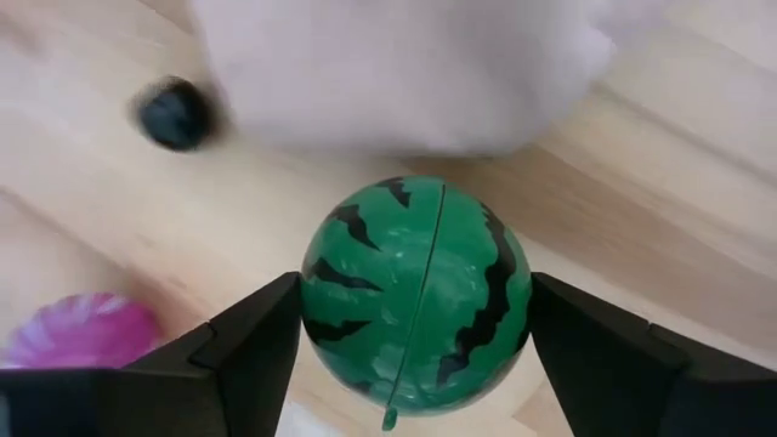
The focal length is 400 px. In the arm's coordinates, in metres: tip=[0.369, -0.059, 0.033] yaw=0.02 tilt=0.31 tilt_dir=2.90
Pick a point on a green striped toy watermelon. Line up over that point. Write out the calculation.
Green striped toy watermelon: pixel (417, 291)
Spot straight below the gripper: (422, 289)
Gap right in the picture ≈ 0.003 m
Gap up in the picture ≈ 0.009 m
Picture right, in the arm's axes = (cos(yaw), sin(yaw)) = (cos(0.02), sin(0.02)) = (1.000, 0.020)
Picture up, in the arm's axes = (-sin(yaw), cos(yaw)) = (-0.020, 1.000)
Move = gap right * picture right + gap up * picture up = 0.003 * (1.000, 0.020) + 0.009 * (-0.020, 1.000) = (0.003, 0.009) m
New position = tip + move = (0.369, -0.059) + (0.003, 0.009) = (0.372, -0.050) m
Distance to move = sqrt(0.003^2 + 0.009^2) = 0.009 m
Lined up before the move (within 0.02 m)? 0.009 < 0.02, so yes
